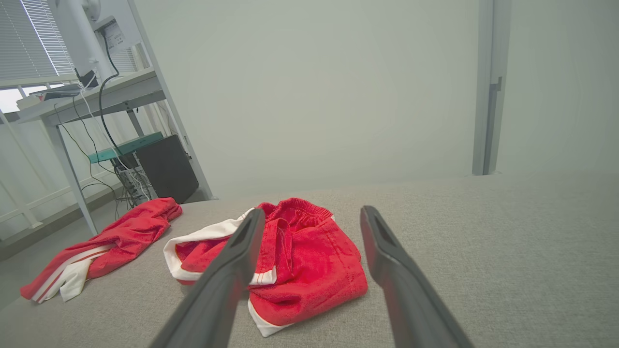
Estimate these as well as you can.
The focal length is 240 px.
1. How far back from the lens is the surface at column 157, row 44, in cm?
76.2 cm
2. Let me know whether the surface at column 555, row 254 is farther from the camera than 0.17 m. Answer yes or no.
yes
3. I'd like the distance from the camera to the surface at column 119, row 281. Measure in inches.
13.8 in
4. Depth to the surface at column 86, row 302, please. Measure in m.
0.326 m
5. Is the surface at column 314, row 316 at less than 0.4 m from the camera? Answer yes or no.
yes
